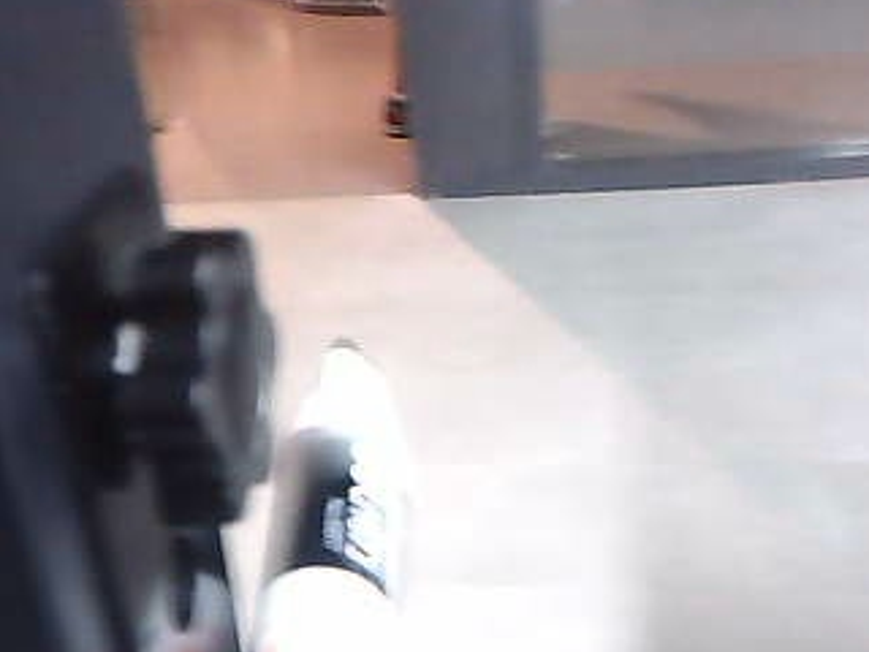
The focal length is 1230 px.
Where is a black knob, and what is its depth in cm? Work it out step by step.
Pixel: (196, 340)
Edges: (192, 232), (192, 522)
Span in pixels = 522 - 232 = 290 px
True span ≈ 2.3 cm
Depth = focal length * true span / span in pixels = 1230 * 2.3 / 290 = 9.8 cm
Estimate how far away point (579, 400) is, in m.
2.027
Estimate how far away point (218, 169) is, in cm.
305.2
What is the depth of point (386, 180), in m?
2.900
